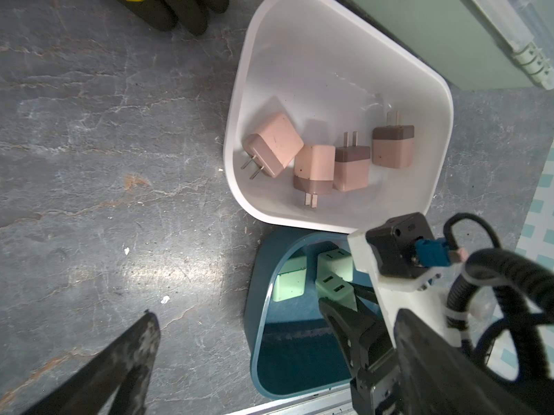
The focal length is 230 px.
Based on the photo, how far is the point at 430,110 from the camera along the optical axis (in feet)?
0.853

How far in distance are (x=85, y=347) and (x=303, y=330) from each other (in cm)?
23.4

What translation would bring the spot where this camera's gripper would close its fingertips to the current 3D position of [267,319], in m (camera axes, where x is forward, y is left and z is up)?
(0.187, 0.010, -0.078)

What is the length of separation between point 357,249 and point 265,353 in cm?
17.4

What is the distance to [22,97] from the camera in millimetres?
157

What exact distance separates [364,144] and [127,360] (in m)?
0.293

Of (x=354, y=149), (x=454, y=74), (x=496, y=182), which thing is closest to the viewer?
(x=354, y=149)

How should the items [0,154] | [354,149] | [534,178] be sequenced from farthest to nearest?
1. [534,178]
2. [354,149]
3. [0,154]

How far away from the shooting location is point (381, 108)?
0.948 ft

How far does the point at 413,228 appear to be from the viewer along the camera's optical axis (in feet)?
0.513

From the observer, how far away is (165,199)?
8.27 inches

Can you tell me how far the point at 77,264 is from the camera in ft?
0.632

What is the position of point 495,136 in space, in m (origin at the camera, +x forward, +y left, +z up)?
(0.415, -0.386, 0.118)

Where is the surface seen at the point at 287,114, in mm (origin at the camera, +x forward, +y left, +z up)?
(239, -10, 90)

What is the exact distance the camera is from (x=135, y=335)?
8.4cm

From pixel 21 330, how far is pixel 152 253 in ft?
0.357

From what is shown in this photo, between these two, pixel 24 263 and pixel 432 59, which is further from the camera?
pixel 432 59

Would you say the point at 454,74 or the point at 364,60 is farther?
the point at 454,74

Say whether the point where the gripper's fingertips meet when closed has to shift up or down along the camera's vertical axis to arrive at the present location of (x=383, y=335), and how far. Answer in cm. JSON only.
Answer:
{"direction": "down", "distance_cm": 4.2}

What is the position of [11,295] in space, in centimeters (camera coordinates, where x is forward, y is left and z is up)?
(17.8, 20.7, -6.4)

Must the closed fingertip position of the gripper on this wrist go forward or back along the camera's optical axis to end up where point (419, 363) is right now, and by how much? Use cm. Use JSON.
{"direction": "back", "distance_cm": 1.8}

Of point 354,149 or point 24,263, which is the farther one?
point 354,149

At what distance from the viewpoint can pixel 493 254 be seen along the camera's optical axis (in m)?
0.098

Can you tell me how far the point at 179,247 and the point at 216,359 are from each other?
137mm

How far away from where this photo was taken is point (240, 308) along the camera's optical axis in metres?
0.268

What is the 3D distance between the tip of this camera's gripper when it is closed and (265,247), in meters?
0.145

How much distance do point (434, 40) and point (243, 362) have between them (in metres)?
0.396
